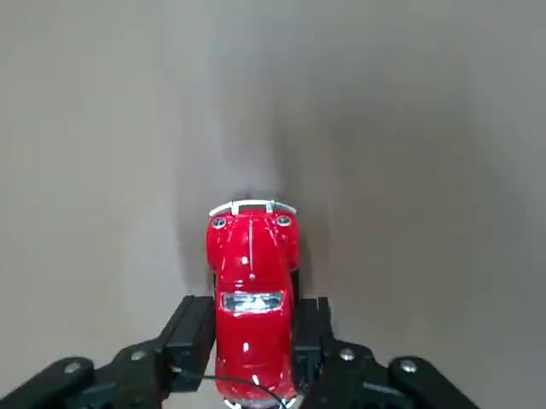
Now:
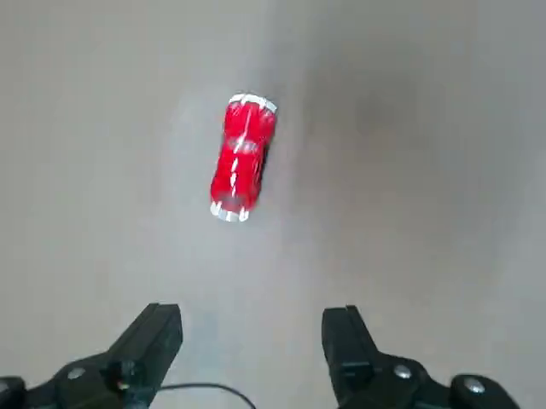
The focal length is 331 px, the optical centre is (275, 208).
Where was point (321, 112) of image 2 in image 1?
[368, 193]
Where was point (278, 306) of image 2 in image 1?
out of view
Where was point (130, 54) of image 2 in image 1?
[43, 188]
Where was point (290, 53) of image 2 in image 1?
[286, 112]
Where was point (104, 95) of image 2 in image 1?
[20, 260]
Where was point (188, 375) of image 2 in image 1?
out of view
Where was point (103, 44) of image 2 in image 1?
[2, 186]
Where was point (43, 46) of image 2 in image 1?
out of view
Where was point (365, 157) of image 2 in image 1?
[472, 247]
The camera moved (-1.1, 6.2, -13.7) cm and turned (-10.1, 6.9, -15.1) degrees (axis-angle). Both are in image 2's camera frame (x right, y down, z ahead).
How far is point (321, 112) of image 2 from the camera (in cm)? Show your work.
In image 1: (368, 193)
Lens distortion: small
Without the rotation = (368, 193) rotated by (10.1, -6.9, 15.1) degrees = (336, 155)
Shift in y = 155 - 112 = 43 px
Pixels from centre = 155 - 208 = -53 px
Depth = (focal length × move down - pixels from centre × move ahead) / shift = (331 × 6.2 - (-53) × (-13.7)) / 43 = (2052.2 - 726.1) / 43 = 1326.1 / 43 = 30.8 cm
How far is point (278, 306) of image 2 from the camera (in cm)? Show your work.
In image 1: out of view, so can't triangulate
Estimated depth ≈ 36.4 cm
